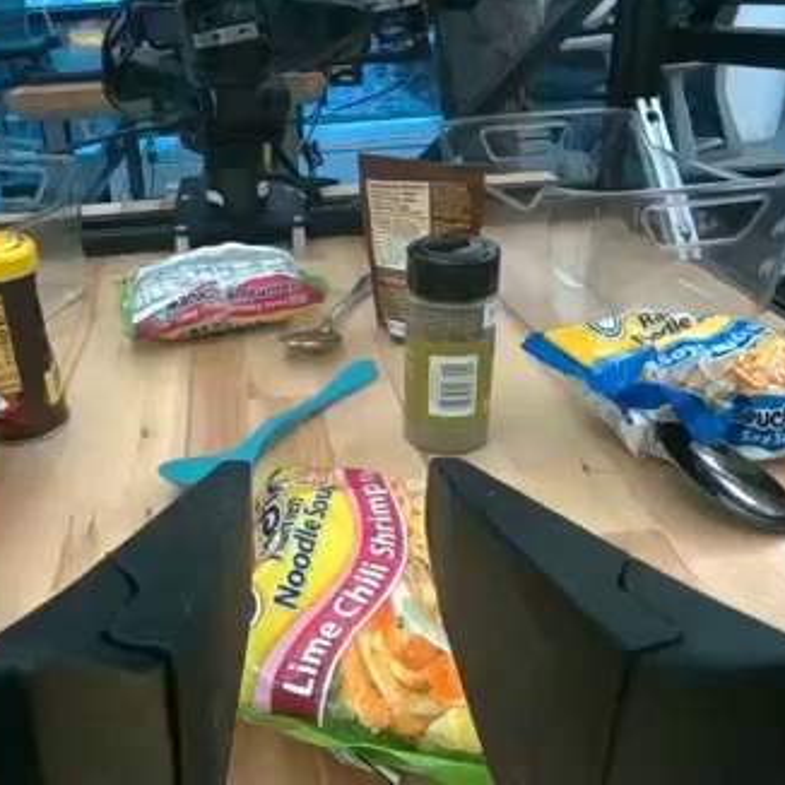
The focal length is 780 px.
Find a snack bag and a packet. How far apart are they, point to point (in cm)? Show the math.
Snack bag: at (764, 396), depth ≈ 35.9 cm
Packet: at (229, 287), depth ≈ 53.8 cm
Difference across the image ≈ 26.7 cm
Depth difference = 53.8 − 35.9 = 17.9 cm
Distance = √(difference across the image² + depth difference²) = √(26.7² + 17.9²) = 32.1 cm
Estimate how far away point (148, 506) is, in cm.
37.9
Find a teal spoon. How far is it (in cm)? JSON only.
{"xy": [340, 388], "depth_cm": 46.7}
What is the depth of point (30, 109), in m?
1.940
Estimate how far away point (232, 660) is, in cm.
8.6
